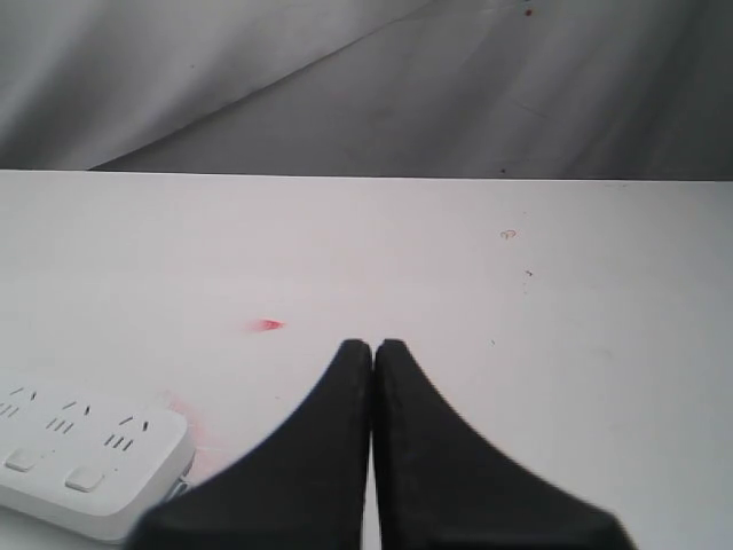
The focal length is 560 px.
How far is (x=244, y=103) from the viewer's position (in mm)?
953

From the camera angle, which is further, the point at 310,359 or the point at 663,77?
the point at 663,77

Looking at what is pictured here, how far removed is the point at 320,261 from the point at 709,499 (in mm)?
335

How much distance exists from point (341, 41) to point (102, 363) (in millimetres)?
652

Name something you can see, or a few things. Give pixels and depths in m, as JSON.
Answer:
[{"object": "strip", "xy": [79, 460], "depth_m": 0.299}]

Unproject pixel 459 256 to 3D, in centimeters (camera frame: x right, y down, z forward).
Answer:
(8.7, 0.4, 51.6)

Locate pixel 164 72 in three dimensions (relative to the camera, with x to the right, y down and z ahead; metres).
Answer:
(-0.328, -0.293, 0.930)

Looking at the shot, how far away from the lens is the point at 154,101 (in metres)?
0.957

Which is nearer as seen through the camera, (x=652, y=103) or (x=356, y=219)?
(x=356, y=219)

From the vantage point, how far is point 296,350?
16.23 inches

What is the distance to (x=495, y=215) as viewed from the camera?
0.580 metres

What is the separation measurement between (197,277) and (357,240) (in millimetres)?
154

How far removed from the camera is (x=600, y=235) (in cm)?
53.7

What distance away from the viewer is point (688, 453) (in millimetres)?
324

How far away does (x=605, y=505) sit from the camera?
0.298 meters

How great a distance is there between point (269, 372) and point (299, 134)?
648mm

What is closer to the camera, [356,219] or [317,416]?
[317,416]

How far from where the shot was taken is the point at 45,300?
48.4 centimetres
